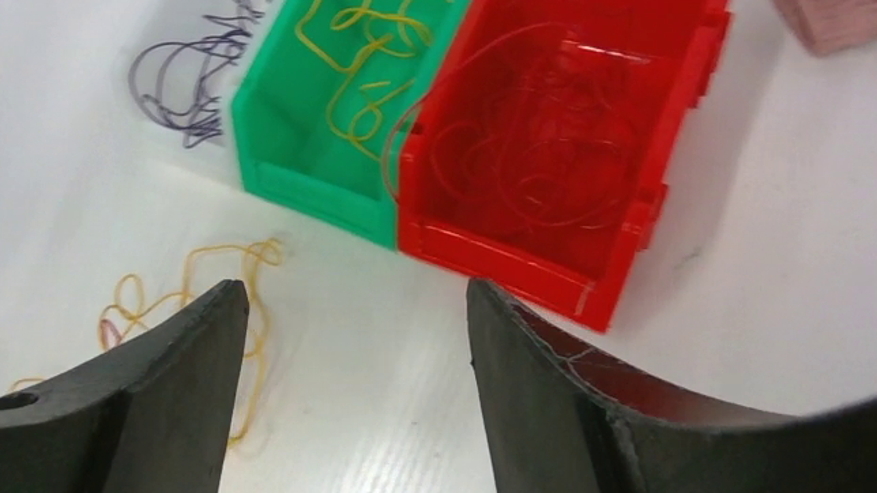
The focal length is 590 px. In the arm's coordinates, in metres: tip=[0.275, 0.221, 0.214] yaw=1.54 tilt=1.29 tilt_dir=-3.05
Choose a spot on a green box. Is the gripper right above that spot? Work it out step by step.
Green box: pixel (288, 142)
Going straight down, the gripper lands at: (502, 379)
Error right in the picture ≈ -0.126 m
Error up in the picture ≈ 0.159 m
Picture right, in the arm's axes = (cos(yaw), sin(yaw)) = (cos(1.54), sin(1.54)) = (0.031, 1.000)
Picture up, in the arm's axes = (-sin(yaw), cos(yaw)) = (-1.000, 0.031)
Move = error right * picture right + error up * picture up = -0.126 * (0.031, 1.000) + 0.159 * (-1.000, 0.031) = (-0.163, -0.121) m
Target = tip + move = (0.275, 0.221) + (-0.163, -0.121) = (0.112, 0.100) m
Length of the move = sqrt((-0.163)^2 + (-0.121)^2) = 0.203 m
Lined up (within 0.02 m)? 0.203 >= 0.02, so no
